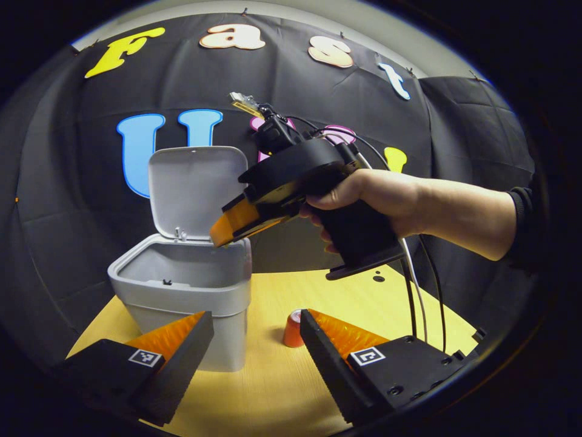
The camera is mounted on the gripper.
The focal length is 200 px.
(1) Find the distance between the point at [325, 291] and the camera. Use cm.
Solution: I'd say 64.8cm.
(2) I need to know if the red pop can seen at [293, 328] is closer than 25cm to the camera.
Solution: No.
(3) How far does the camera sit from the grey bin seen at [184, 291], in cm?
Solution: Roughly 17.4cm.
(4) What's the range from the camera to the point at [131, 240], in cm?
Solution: Around 50.1cm.
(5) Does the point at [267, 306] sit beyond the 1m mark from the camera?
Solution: No.
